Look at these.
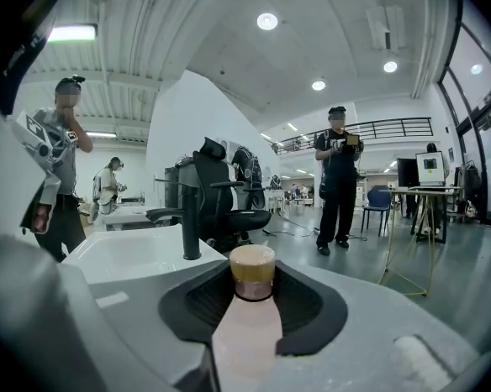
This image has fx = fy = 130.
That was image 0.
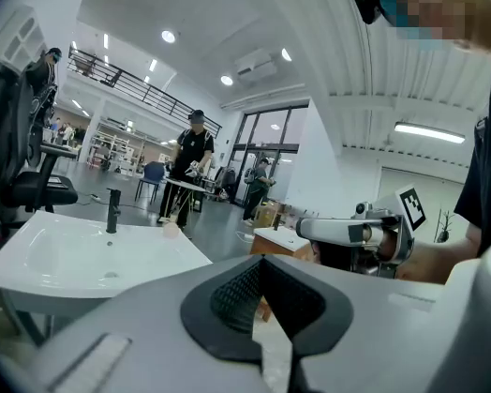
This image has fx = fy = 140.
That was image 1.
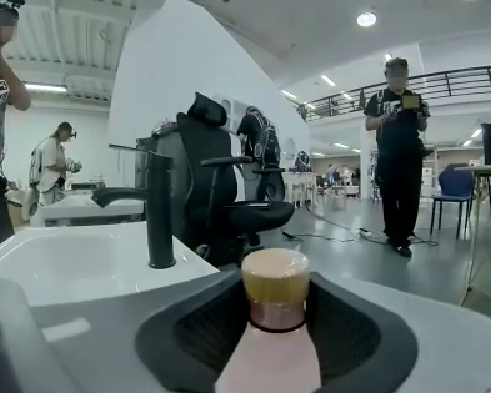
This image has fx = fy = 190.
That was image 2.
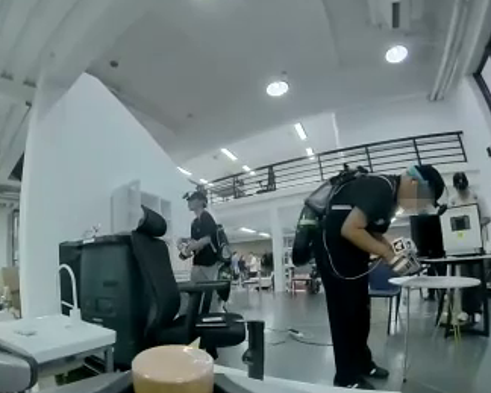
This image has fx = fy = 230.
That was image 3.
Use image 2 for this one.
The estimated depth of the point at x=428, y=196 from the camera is 3.88 metres.
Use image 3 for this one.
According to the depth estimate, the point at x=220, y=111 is 6.91 metres from the camera.
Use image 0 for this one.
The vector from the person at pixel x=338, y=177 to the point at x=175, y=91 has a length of 2.40 metres.
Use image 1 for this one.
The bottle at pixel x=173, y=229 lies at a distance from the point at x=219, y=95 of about 7.56 metres.
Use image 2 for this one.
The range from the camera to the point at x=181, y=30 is 2.09 metres.
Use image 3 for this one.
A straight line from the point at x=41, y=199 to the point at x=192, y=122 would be 6.48 metres long.
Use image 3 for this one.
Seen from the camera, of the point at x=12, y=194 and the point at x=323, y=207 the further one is the point at x=12, y=194.
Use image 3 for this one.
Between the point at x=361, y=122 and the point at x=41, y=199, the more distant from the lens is the point at x=361, y=122.
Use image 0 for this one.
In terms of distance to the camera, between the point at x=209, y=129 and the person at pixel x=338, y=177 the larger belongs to the point at x=209, y=129.
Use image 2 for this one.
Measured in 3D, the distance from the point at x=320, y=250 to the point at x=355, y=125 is 4.76 metres.
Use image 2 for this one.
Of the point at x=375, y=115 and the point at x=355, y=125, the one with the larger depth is the point at x=355, y=125.
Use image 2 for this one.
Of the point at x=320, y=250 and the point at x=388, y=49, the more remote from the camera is the point at x=388, y=49.
